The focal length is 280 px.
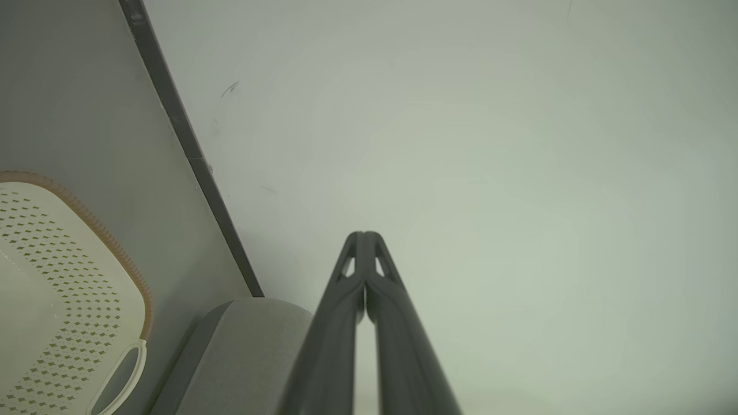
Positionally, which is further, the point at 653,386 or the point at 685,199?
the point at 653,386

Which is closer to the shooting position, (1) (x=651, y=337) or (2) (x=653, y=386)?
(1) (x=651, y=337)

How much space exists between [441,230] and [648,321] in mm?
923

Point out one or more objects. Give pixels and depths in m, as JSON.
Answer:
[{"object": "basket", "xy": [64, 271], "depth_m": 0.374}]

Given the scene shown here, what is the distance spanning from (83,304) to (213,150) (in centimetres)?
45.1

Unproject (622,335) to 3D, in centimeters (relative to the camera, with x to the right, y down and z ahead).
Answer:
(98.4, 52.2, 105.3)

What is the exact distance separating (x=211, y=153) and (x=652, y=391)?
7.068 feet

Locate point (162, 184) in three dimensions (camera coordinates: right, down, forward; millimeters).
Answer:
(-515, -41, 685)

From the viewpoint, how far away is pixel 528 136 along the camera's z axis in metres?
0.671

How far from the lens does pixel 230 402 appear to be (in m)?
0.533

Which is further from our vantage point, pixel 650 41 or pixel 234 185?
pixel 234 185

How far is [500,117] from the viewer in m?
0.652

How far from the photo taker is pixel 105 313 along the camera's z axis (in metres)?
0.394

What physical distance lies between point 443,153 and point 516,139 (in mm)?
175

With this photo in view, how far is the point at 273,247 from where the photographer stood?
919 mm

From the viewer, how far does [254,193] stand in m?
0.807

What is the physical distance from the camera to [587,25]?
1.761 ft

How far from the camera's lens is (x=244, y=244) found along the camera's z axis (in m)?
0.921
